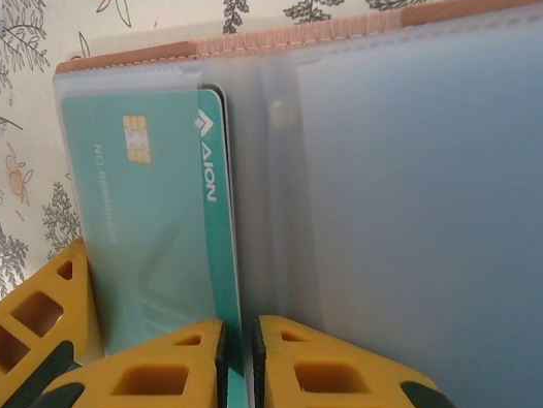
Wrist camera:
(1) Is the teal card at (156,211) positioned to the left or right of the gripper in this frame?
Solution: left
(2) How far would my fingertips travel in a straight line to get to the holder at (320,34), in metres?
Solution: around 0.067 metres
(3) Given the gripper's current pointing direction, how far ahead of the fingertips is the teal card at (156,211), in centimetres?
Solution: around 1.7 centimetres
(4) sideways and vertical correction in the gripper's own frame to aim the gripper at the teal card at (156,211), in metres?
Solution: left 0.020 metres and up 0.024 metres
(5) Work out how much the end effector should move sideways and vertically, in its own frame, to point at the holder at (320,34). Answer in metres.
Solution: right 0.015 metres and up 0.064 metres
